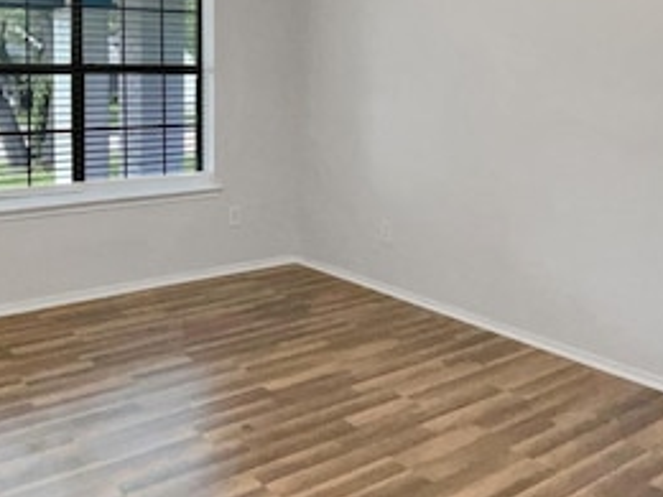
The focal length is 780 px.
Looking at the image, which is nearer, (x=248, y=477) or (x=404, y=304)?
(x=248, y=477)

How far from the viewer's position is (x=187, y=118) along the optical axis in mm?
5167

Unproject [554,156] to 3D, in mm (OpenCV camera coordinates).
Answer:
(1050, -447, 4094)

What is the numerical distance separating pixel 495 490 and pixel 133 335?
2.02m

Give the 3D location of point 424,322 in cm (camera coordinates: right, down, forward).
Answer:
(47, 41, 443)

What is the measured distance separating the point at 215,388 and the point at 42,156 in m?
2.14

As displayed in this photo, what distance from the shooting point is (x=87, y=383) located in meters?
3.27

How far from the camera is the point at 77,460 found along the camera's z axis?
2599 mm

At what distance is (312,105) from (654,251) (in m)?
2.45

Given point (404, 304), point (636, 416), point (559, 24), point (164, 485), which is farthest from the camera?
point (404, 304)

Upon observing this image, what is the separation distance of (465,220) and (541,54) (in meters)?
0.96

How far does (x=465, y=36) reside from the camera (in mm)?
4422

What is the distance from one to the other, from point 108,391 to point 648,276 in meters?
2.43

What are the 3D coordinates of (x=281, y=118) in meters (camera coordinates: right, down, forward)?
(-0.37, -0.89, 5.40)

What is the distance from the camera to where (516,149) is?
4250mm

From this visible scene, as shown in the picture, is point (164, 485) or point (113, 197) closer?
point (164, 485)

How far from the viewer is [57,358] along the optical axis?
11.6ft

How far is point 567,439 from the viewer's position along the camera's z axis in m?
3.09

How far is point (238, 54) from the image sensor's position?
5100mm

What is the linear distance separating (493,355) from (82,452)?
83.3 inches

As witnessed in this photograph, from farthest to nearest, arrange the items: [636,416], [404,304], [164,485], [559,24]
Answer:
[404,304] → [559,24] → [636,416] → [164,485]

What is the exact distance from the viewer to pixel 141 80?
494 cm
